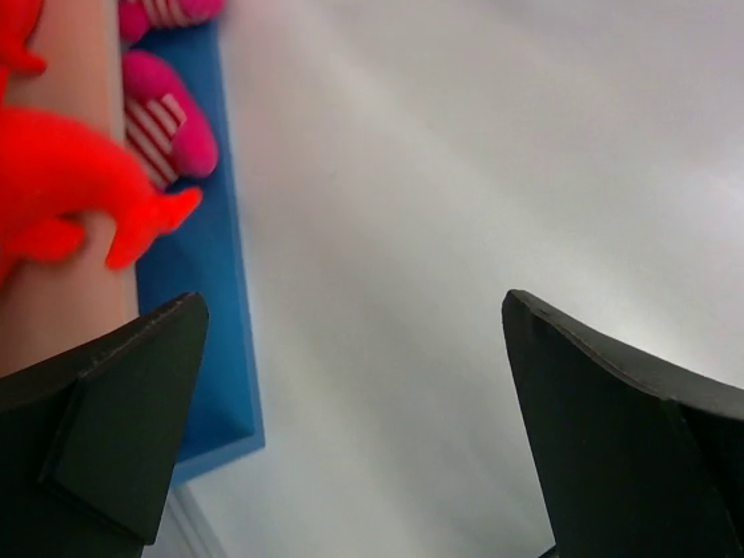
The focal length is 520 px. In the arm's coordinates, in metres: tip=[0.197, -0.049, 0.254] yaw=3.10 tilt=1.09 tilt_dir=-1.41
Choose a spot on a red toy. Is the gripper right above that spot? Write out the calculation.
Red toy: pixel (3, 172)
Spot straight below the gripper: (481, 324)
Error right in the picture ≈ -0.217 m
Error up in the picture ≈ 0.078 m
Picture right, in the arm's axes = (cos(yaw), sin(yaw)) = (cos(3.10), sin(3.10)) = (-0.999, 0.042)
Picture up, in the arm's axes = (-sin(yaw), cos(yaw)) = (-0.042, -0.999)
Move = error right × picture right + error up × picture up = -0.217 × (-0.999, 0.042) + 0.078 × (-0.042, -0.999) = (0.214, -0.087) m
Goal = tip + move = (0.197, -0.049) + (0.214, -0.087) = (0.411, -0.136) m
Length of the move = √(0.214² + (-0.087)²) = 0.231 m
Lined up (within 0.02 m)? 0.231 ≥ 0.02, so no
